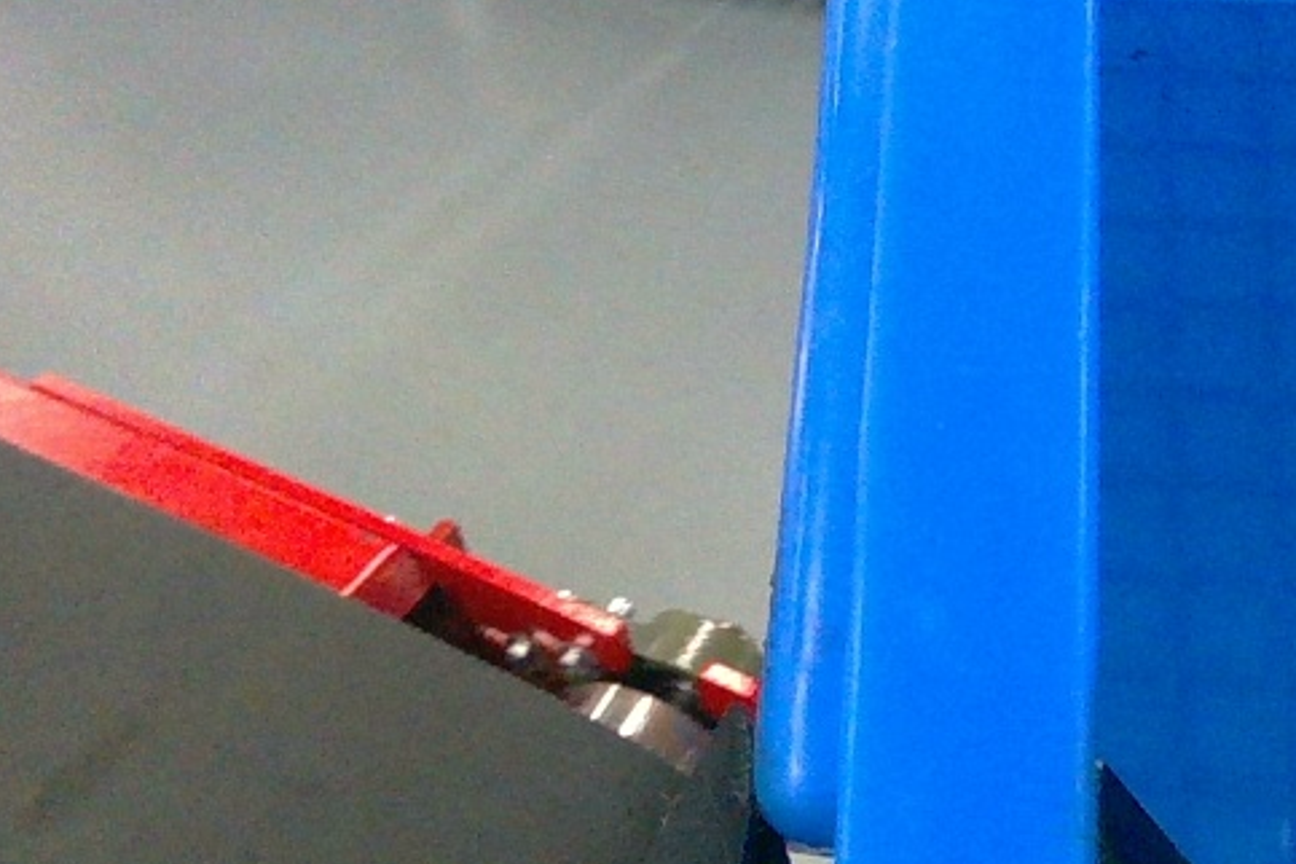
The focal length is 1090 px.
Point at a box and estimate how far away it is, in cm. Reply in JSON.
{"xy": [961, 500], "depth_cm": 7.0}
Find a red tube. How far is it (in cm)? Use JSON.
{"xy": [250, 500], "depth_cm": 50.2}
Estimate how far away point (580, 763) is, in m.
0.390
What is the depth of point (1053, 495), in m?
0.069
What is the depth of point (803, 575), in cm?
7.1
